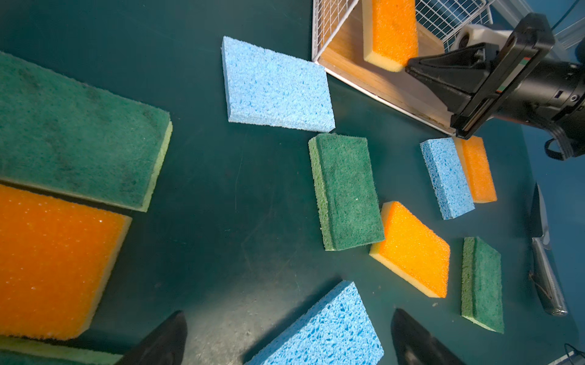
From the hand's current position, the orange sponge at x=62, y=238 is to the left.
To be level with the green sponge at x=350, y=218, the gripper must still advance 4 in.
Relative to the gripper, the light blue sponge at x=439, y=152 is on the right.
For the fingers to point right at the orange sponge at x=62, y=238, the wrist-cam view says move up.
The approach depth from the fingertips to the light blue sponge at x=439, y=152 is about 10 in.
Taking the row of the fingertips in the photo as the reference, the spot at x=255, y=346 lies below it.
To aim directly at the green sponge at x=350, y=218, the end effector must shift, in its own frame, down.
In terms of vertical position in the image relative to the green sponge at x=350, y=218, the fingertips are further down.
